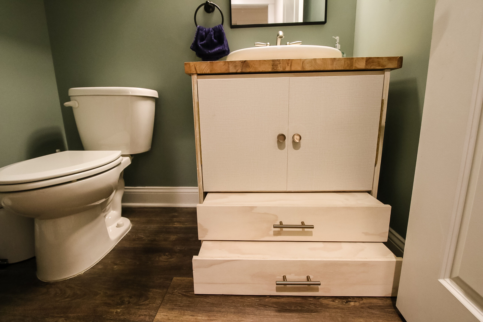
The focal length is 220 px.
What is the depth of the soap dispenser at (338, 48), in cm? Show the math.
Edge pixels: (334, 36), (342, 57)
Physical size ≈ 11.4 cm
Size in the image = sqrt((342 - 334)^2 + (57 - 36)^2) = 22 px
Distance = focal length * physical size / size in the image = 220 * 11.4 / 22 = 114.0 cm
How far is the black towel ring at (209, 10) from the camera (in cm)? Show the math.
Edge pixels: (193, 16), (223, 16)
Physical size ≈ 15.9 cm
Size in the image = 223 - 193 = 30 px
Distance = focal length * physical size / size in the image = 220 * 15.9 / 30 = 116.6 cm
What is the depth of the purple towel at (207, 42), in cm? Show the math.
Edge pixels: (190, 47), (228, 47)
Physical size ≈ 19.9 cm
Size in the image = 228 - 190 = 38 px
Distance = focal length * physical size / size in the image = 220 * 19.9 / 38 = 115.2 cm
